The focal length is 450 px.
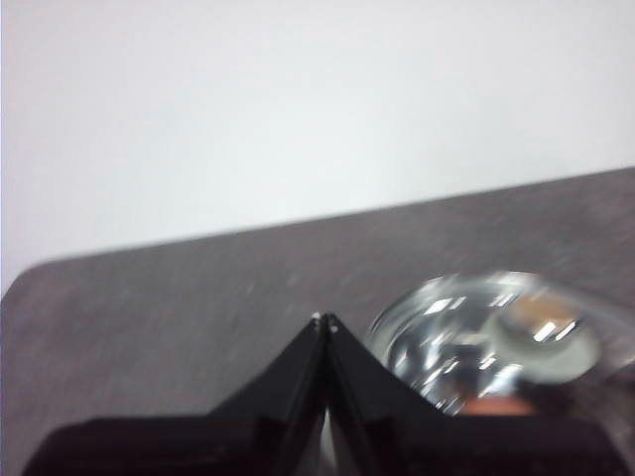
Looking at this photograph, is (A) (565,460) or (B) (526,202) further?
(B) (526,202)

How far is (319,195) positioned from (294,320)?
1.058ft

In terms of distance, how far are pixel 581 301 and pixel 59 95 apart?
2.312ft

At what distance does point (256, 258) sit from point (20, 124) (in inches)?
15.40

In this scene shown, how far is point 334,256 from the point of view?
0.72 meters

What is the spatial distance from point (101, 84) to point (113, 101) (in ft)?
0.09

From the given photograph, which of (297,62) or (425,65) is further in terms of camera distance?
(425,65)

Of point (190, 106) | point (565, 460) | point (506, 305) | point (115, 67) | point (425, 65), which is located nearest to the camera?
point (565, 460)

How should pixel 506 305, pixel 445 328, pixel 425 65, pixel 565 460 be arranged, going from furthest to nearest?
1. pixel 425 65
2. pixel 445 328
3. pixel 506 305
4. pixel 565 460

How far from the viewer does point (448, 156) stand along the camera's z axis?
0.88 m

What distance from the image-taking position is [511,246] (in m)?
0.71

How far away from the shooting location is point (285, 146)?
2.552ft

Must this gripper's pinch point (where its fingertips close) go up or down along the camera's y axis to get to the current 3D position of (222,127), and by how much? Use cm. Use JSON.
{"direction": "up", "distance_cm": 20.8}

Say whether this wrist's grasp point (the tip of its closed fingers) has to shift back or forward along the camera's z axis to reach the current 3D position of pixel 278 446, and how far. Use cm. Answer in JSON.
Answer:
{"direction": "back", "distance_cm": 6.4}

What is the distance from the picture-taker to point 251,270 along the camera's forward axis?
0.70 metres

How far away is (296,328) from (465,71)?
0.55 m

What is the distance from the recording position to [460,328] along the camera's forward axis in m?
0.40

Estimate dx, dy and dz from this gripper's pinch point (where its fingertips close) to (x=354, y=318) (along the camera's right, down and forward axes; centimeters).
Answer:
(3.9, 7.7, 45.2)

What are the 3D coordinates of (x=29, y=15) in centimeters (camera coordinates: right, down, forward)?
(-39.0, -29.6, 59.2)

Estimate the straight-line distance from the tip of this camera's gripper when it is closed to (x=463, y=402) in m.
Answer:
0.28

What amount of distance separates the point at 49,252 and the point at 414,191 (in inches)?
26.17

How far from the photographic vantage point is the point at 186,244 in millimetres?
781

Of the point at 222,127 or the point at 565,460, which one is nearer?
the point at 565,460

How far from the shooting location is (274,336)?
0.57 metres

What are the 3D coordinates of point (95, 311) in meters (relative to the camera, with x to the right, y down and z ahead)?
(-0.318, 0.102, 0.629)

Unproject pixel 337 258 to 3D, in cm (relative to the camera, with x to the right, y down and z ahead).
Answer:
(2.0, 3.1, 71.4)

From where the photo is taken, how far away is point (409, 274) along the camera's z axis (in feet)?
2.18
